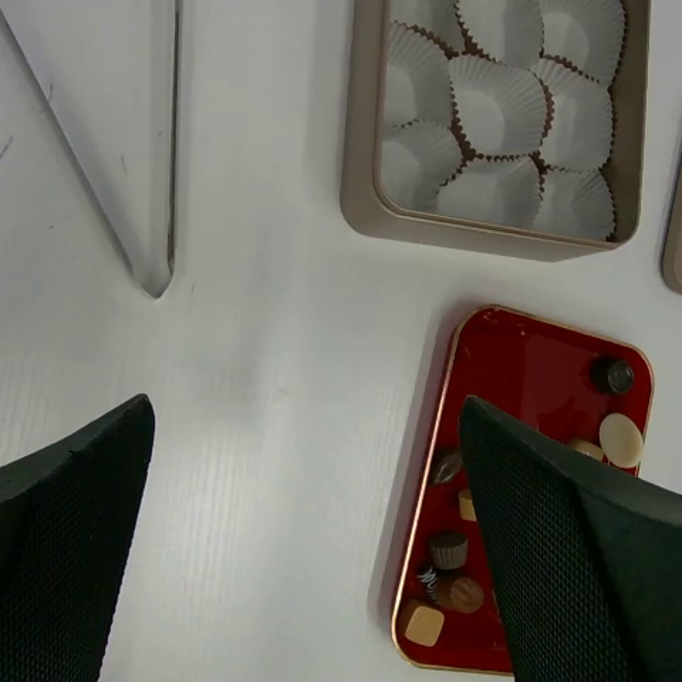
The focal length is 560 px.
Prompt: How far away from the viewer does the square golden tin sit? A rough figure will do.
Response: Close to 0.32 m.

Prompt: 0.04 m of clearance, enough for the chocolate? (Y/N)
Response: Y.

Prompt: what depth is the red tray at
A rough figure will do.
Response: The red tray sits about 0.40 m away.

